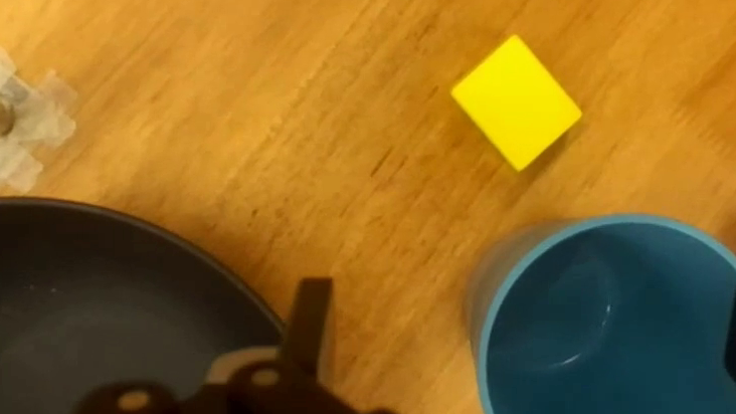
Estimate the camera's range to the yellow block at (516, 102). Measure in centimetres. 23.5
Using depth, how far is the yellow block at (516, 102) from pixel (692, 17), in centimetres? 8.2
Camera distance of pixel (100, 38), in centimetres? 25.7
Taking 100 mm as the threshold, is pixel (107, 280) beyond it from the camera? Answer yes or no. Yes
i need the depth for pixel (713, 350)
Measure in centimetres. 20.6
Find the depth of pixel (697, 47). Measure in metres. 0.264
